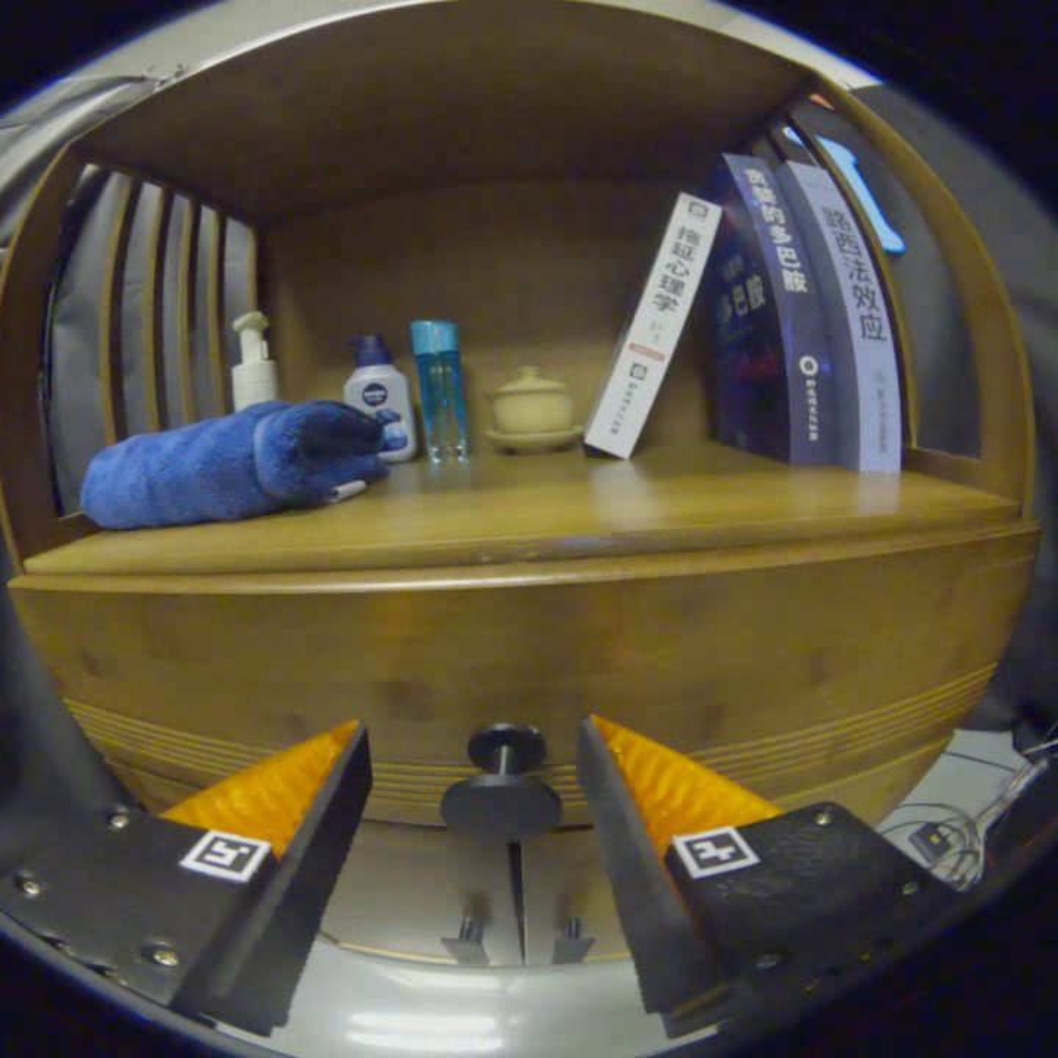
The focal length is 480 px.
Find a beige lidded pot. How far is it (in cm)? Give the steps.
Pixel: (532, 407)
Edges: (490, 409), (573, 409)
Size in pixels = 573 − 490 = 83 px
True size ≈ 6.9 cm
Depth = focal length × true size ÷ size in pixels = 480 × 6.9 ÷ 83 = 39.9 cm
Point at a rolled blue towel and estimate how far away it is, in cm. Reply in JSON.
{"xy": [232, 463], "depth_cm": 20.6}
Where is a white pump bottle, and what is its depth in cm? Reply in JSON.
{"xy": [252, 363], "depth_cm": 37.5}
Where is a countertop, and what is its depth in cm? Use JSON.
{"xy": [647, 507], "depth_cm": 17.0}
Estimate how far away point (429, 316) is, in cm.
44.0
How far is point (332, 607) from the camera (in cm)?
14.8
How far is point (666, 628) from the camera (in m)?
0.141
